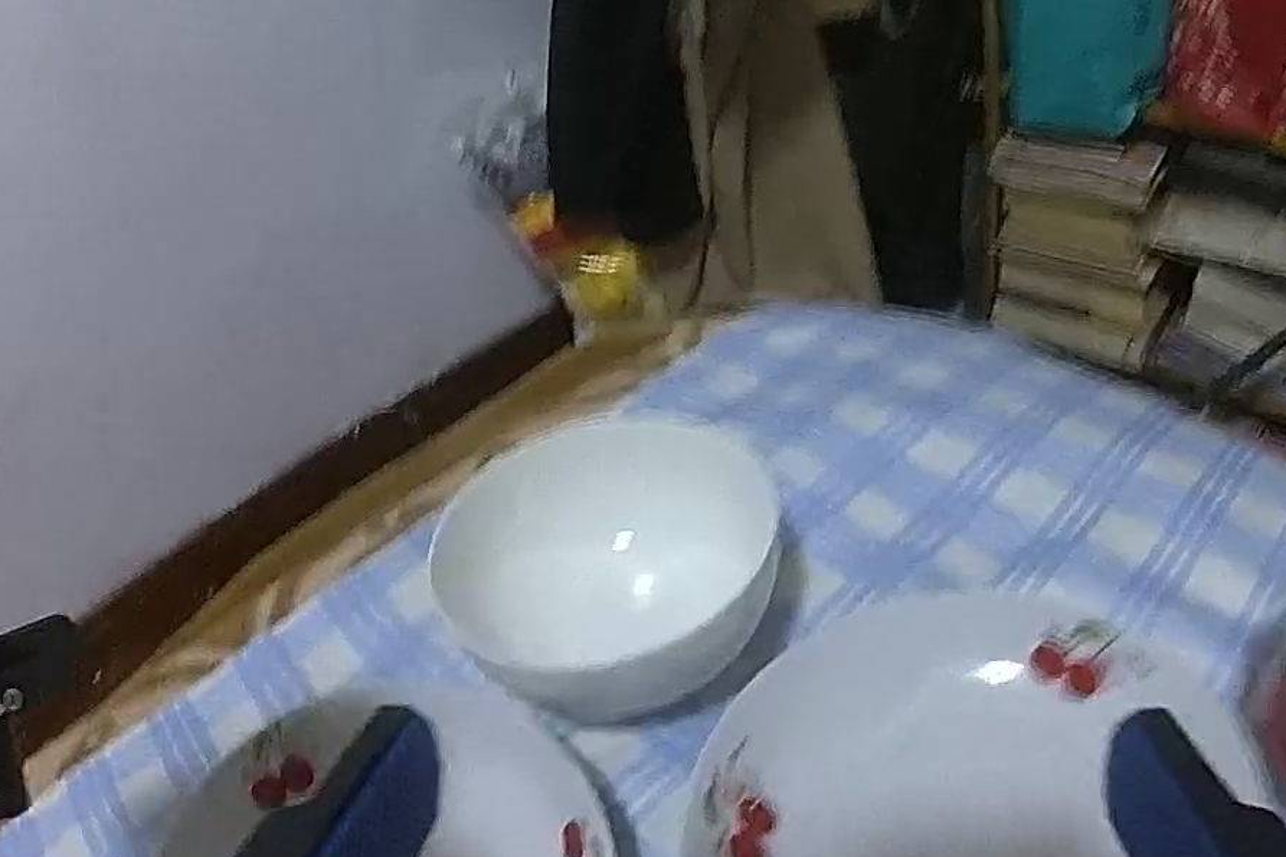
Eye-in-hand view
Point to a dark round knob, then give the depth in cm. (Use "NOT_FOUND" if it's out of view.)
NOT_FOUND

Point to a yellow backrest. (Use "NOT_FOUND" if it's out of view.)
NOT_FOUND

